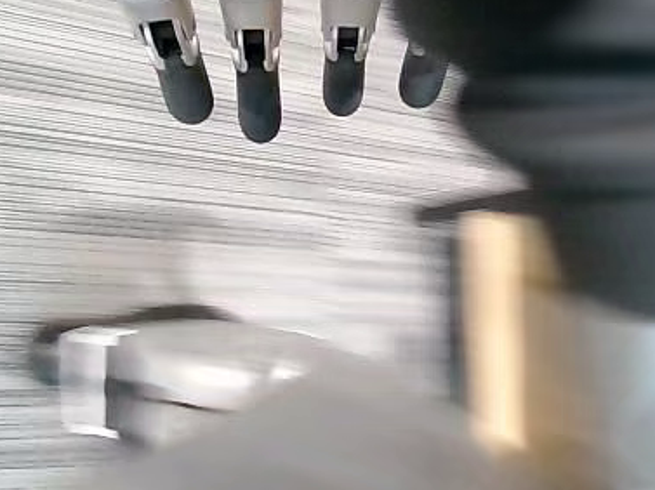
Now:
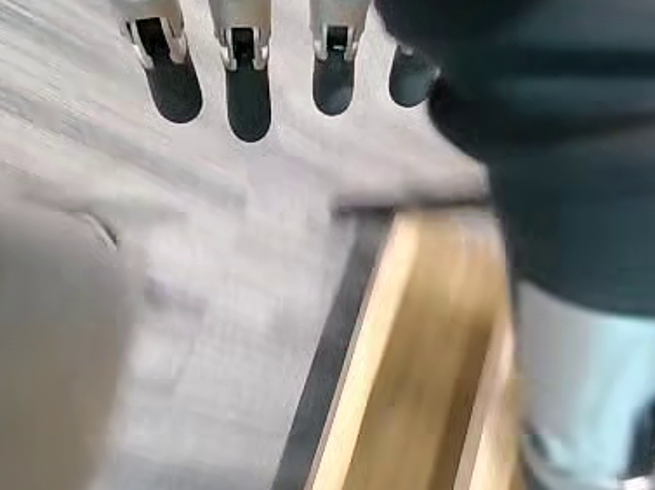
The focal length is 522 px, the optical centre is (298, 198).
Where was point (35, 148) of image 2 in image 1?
[114, 266]
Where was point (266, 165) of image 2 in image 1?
[316, 199]
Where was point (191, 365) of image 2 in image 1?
hidden
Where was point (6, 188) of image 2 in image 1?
[103, 311]
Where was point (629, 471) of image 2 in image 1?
on the gripper
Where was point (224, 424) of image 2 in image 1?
hidden
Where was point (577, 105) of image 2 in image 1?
on the gripper
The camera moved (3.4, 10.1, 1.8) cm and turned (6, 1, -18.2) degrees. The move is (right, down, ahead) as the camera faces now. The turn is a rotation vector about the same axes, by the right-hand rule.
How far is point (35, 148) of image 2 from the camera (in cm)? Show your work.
Match in image 1: (114, 266)
Lens distortion: small
Corrected for the turn = (114, 266) rotated by (-6, -1, 18.2) degrees = (80, 258)
Shift in y = 258 − 148 = 110 px
Pixels from centre = 258 − 198 = 60 px
Depth = (focal length × move down − pixels from centre × move ahead) / shift = (522 × 10.1 − 60 × 1.8) / 110 = (5272.2 − 108) / 110 = 5164.2 / 110 = 46.9 cm
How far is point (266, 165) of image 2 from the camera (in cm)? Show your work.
Match in image 1: (316, 199)
Lens distortion: small
Corrected for the turn = (316, 199) rotated by (-6, -1, 18.2) degrees = (297, 257)
Shift in y = 257 − 165 = 92 px
Pixels from centre = 257 − 198 = 59 px
Depth = (focal length × move down − pixels from centre × move ahead) / shift = (522 × 10.1 − 59 × 1.8) / 92 = (5272.2 − 106.2) / 92 = 5166 / 92 = 56.2 cm
